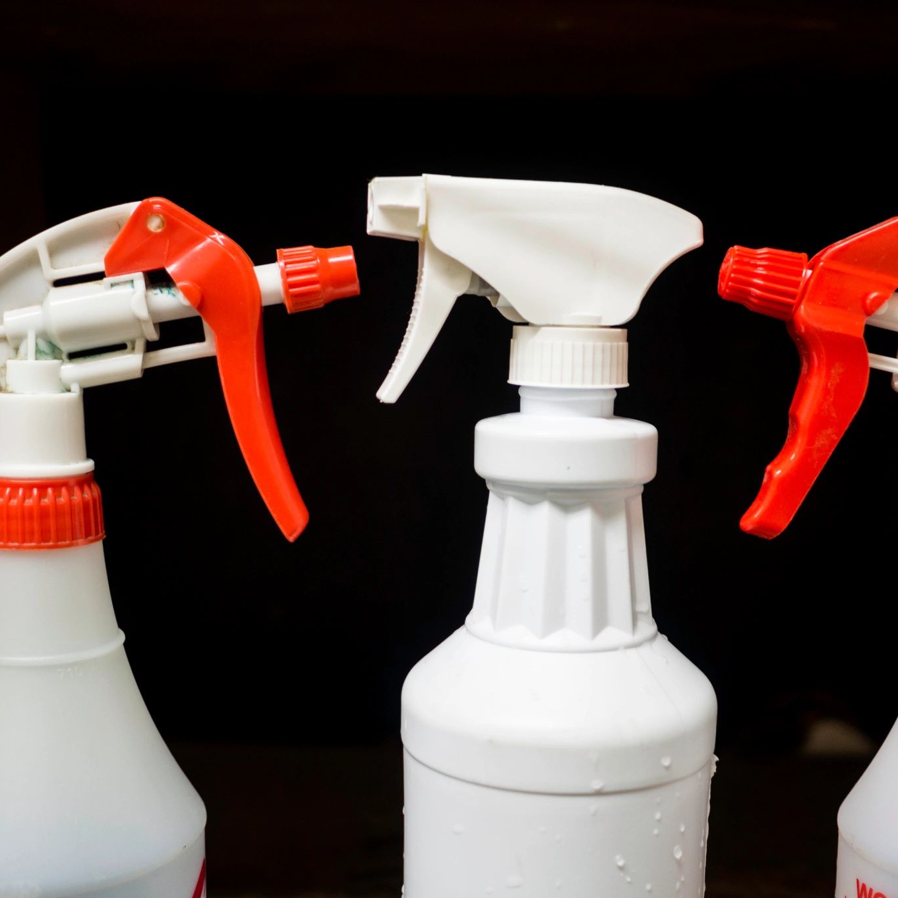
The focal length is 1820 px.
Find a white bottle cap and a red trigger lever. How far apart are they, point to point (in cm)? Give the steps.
White bottle cap: at (569, 357), depth ≈ 46.4 cm
Red trigger lever: at (237, 324), depth ≈ 47.5 cm
Difference across the image ≈ 8.7 cm
Depth difference = 47.5 - 46.4 = 1.1 cm
Distance = √(difference across the image² + depth difference²) = √(8.7² + 1.1²) = 8.8 cm
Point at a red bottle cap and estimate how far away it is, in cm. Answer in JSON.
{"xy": [39, 511], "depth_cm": 46.5}
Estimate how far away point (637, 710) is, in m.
0.460
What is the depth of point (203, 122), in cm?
56.6
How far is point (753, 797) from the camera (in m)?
0.609
